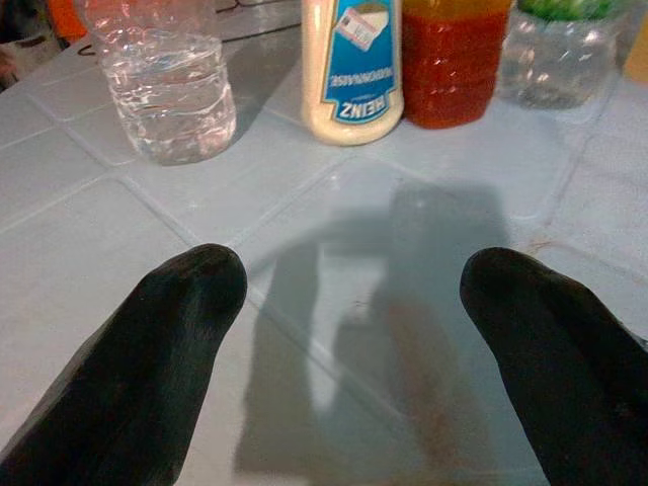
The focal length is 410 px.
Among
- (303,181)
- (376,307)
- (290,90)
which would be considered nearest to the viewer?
(376,307)

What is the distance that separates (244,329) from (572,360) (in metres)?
0.107

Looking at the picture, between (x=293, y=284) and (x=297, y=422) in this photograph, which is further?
(x=293, y=284)

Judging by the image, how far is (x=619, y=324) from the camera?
0.069m

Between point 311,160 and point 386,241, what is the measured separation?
7.7 cm

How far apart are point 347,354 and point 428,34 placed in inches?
6.71

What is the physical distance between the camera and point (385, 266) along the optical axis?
165 millimetres

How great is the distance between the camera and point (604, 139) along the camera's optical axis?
0.227 m

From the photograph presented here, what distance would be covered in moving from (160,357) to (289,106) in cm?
24.5

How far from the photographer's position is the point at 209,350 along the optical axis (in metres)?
0.086

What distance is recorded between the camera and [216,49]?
0.706 ft

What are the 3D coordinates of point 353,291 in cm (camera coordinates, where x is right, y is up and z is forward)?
(1.0, -1.9, 15.7)

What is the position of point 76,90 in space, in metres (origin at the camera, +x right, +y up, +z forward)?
(-0.211, 0.127, 0.338)

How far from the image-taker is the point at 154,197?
0.211 metres

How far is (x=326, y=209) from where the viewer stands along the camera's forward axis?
0.195 metres

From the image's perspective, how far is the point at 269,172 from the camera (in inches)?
8.71

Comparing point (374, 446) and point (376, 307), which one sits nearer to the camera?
point (374, 446)

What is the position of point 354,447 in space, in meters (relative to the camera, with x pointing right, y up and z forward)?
(0.007, -0.058, 0.115)

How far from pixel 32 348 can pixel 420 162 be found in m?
0.190

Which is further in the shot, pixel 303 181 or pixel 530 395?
pixel 303 181

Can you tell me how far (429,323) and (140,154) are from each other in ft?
0.609

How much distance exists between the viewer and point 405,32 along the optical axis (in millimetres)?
220

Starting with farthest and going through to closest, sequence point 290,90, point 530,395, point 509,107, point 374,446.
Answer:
point 290,90
point 509,107
point 374,446
point 530,395
